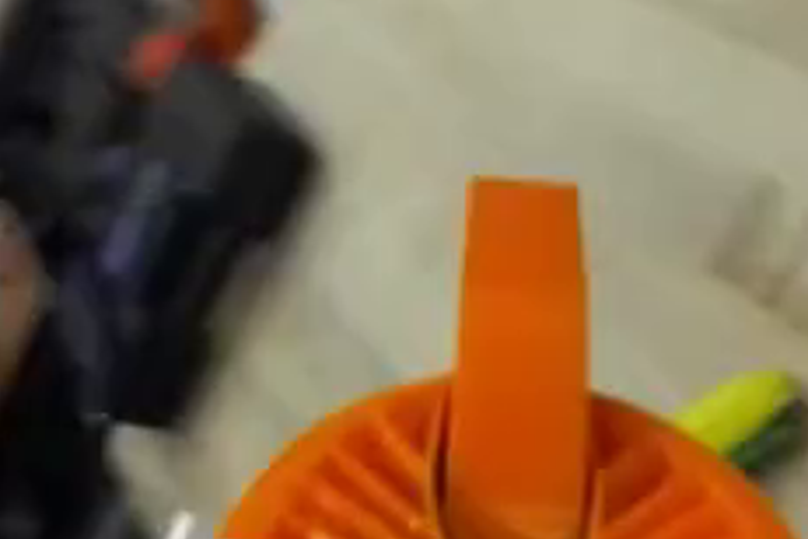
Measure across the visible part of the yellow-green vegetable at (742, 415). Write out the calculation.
True size ≈ 4.0 cm
Endpoints: (724, 381), (773, 470)
Apparent size = √((773 - 724)² + (470 - 381)²) = 102 px
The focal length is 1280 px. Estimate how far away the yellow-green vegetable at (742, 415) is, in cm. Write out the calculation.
Depth = focal length · true size / apparent size = 1280 · 4.0 / 102 = 50.2 cm
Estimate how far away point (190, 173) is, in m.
0.84
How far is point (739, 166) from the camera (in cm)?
55.1
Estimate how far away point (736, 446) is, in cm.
47.0
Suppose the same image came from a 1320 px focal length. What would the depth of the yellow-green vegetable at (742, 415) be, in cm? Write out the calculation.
Depth = focal length · true size / apparent size = 1320 · 4.0 / 102 = 51.8 cm
